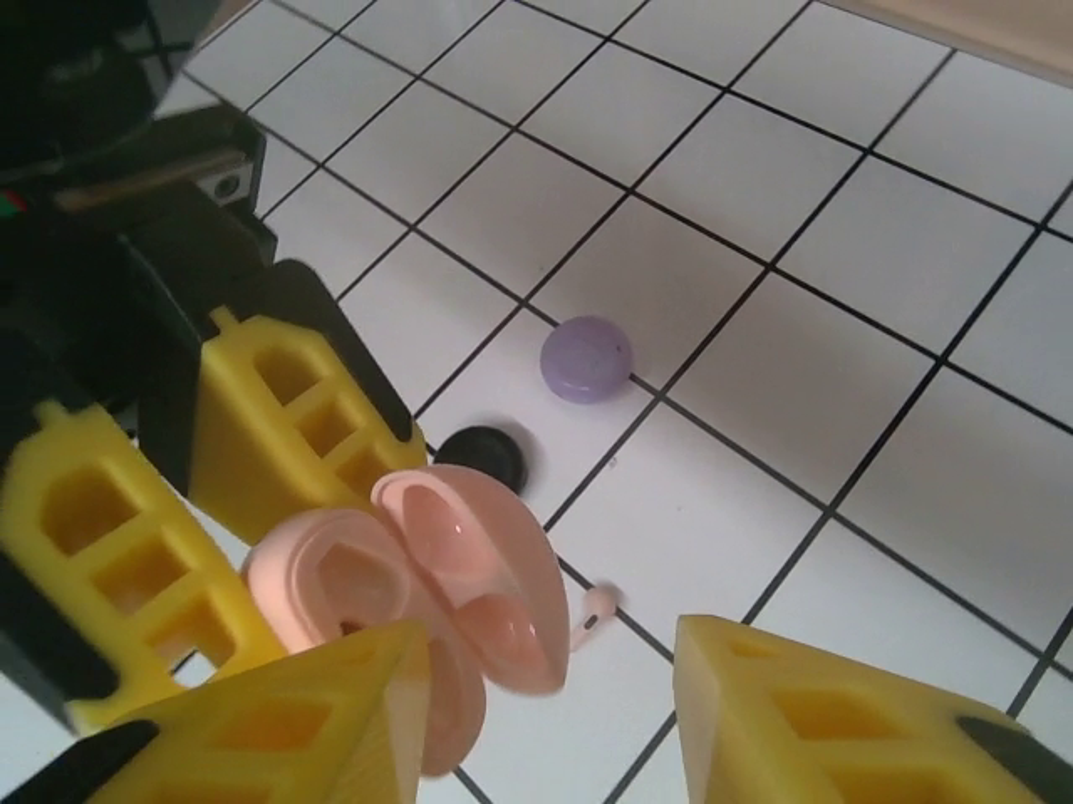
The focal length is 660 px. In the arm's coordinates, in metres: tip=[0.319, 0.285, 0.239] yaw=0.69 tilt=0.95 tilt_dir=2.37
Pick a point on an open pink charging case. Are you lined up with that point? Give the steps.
Open pink charging case: at (478, 578)
Going straight down, the gripper lands at: (566, 665)
Gap right in the image ≈ -0.013 m
Gap up in the image ≈ 0.013 m
Image right, in the arm's axes = (cos(yaw), sin(yaw)) = (cos(0.69), sin(0.69)) = (0.771, 0.637)
Image up, in the arm's axes = (-sin(yaw), cos(yaw)) = (-0.637, 0.771)
Move = gap right × image right + gap up × image up = -0.013 × (0.771, 0.637) + 0.013 × (-0.637, 0.771) = (-0.018, 0.002) m
New position = tip + move = (0.319, 0.285) + (-0.018, 0.002) = (0.301, 0.287) m
Distance to move = √((-0.018)² + 0.002²) = 0.018 m
Lined up (within 0.02 m)? 0.018 < 0.02, so yes
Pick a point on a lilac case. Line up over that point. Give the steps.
Lilac case: at (587, 359)
Going straight down, the gripper lands at: (566, 665)
Gap right in the image ≈ -0.008 m, after correcting for the viewing angle (in raw pixels, the point is right of the landing spot)
Gap up in the image ≈ 0.169 m
Image right, in the arm's axes = (cos(yaw), sin(yaw)) = (cos(0.69), sin(0.69)) = (0.771, 0.637)
Image up, in the arm's axes = (-sin(yaw), cos(yaw)) = (-0.637, 0.771)
Move = gap right × image right + gap up × image up = -0.008 × (0.771, 0.637) + 0.169 × (-0.637, 0.771) = (-0.114, 0.125) m
New position = tip + move = (0.319, 0.285) + (-0.114, 0.125) = (0.205, 0.410) m
Distance to move = √((-0.114)² + 0.125²) = 0.169 m
Lined up before moving (within 0.02 m)? 0.169 ≥ 0.02, so no
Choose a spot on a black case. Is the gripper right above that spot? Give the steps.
Black case: at (483, 453)
Going straight down, the gripper lands at: (566, 665)
Gap right in the image ≈ -0.064 m
Gap up in the image ≈ 0.124 m
Image right, in the arm's axes = (cos(yaw), sin(yaw)) = (cos(0.69), sin(0.69)) = (0.771, 0.637)
Image up, in the arm's axes = (-sin(yaw), cos(yaw)) = (-0.637, 0.771)
Move = gap right × image right + gap up × image up = -0.064 × (0.771, 0.637) + 0.124 × (-0.637, 0.771) = (-0.128, 0.055) m
New position = tip + move = (0.319, 0.285) + (-0.128, 0.055) = (0.191, 0.340) m
Distance to move = √((-0.128)² + 0.055²) = 0.139 m
Lined up (within 0.02 m)? 0.139 ≥ 0.02, so no
